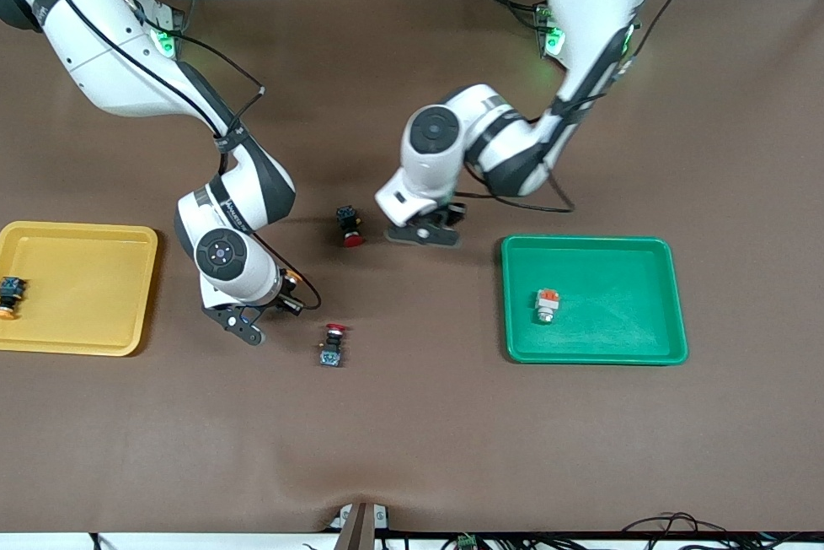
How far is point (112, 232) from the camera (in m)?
1.13
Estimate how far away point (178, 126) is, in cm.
123.8
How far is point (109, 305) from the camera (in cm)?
109.4
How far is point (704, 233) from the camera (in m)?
1.12
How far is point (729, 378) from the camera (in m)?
1.02
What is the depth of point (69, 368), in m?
1.05
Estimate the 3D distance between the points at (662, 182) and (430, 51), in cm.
58.7
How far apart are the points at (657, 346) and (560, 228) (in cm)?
28.8
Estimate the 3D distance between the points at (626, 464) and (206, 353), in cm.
79.5
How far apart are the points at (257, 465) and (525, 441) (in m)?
0.48
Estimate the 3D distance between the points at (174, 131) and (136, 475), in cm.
71.4
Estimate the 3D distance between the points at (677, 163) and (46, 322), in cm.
135.2
